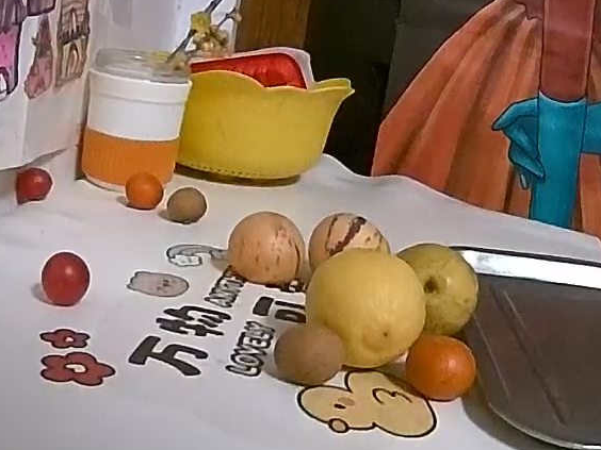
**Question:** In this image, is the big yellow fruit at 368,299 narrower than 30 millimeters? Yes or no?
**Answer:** No.

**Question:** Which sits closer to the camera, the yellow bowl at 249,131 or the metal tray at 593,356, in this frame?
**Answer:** The metal tray.

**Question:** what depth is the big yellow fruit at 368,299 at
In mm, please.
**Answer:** ~347 millimeters.

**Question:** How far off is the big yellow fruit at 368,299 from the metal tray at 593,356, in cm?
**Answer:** ~17.9 centimeters.

